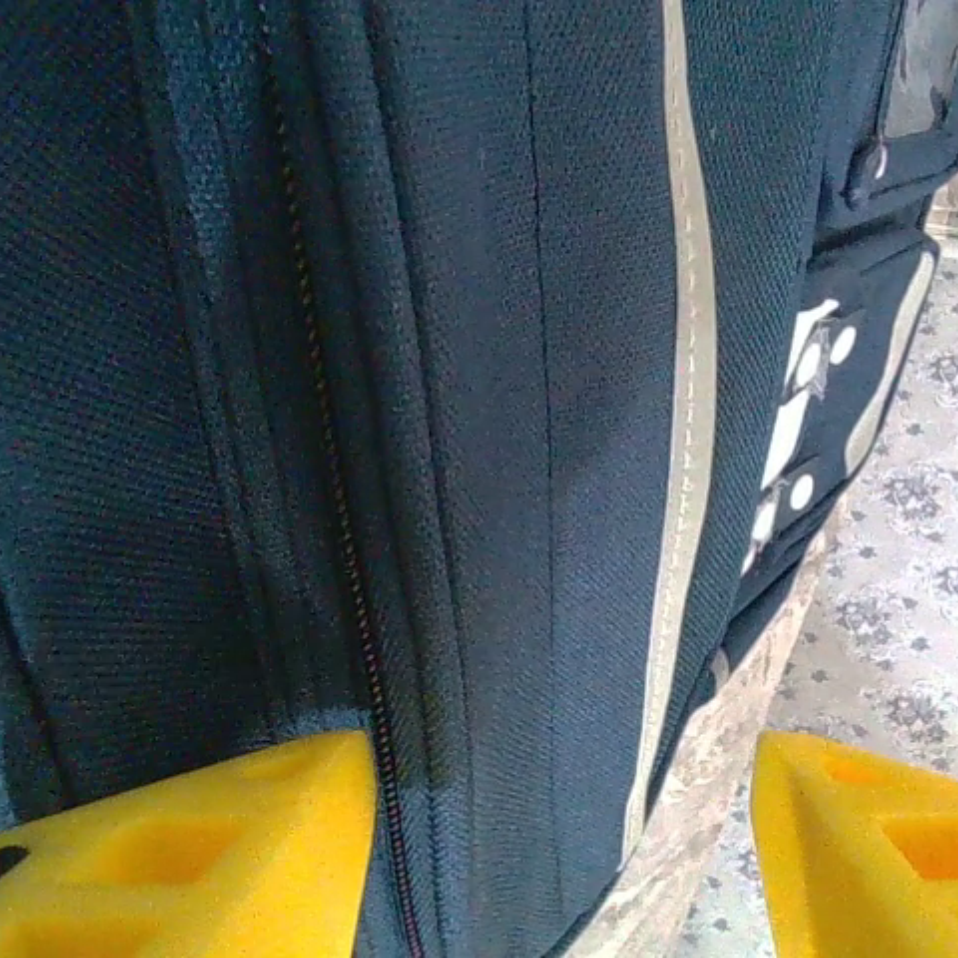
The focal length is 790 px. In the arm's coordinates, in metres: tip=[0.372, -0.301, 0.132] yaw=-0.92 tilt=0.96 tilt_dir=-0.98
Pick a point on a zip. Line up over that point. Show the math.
Zip: at (384, 729)
Spot straight below the gripper: (451, 712)
Offset right in the picture ~ -0.007 m
Offset up in the picture ~ -0.001 m
Picture right, in the arm's axes = (cos(yaw), sin(yaw)) = (cos(-0.92), sin(-0.92)) = (0.606, -0.796)
Picture up, in the arm's axes = (-sin(yaw), cos(yaw)) = (0.796, 0.606)
Move = offset right * picture right + offset up * picture up = -0.007 * (0.606, -0.796) + (-0.001) * (0.796, 0.606) = (-0.005, 0.005) m
Target = tip + move = (0.372, -0.301) + (-0.005, 0.005) = (0.367, -0.296) m
Length of the move = sqrt((-0.005)**2 + 0.005**2) = 0.007 m
Lined up before the move (within 0.02 m)? 0.007 < 0.02, so yes
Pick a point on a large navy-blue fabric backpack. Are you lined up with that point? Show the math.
Large navy-blue fabric backpack: at (406, 370)
Spot straight below the gripper: (451, 712)
Offset right in the picture ~ 0.000 m
Offset up in the picture ~ 0.046 m
Picture right, in the arm's axes = (cos(yaw), sin(yaw)) = (cos(-0.92), sin(-0.92)) = (0.606, -0.796)
Picture up, in the arm's axes = (-sin(yaw), cos(yaw)) = (0.796, 0.606)
Move = offset right * picture right + offset up * picture up = 0.000 * (0.606, -0.796) + 0.046 * (0.796, 0.606) = (0.037, 0.028) m
Target = tip + move = (0.372, -0.301) + (0.037, 0.028) = (0.409, -0.273) m
Length of the move = sqrt(0.037**2 + 0.028**2) = 0.046 m
Lined up (within 0.02 m)? 0.046 >= 0.02, so no
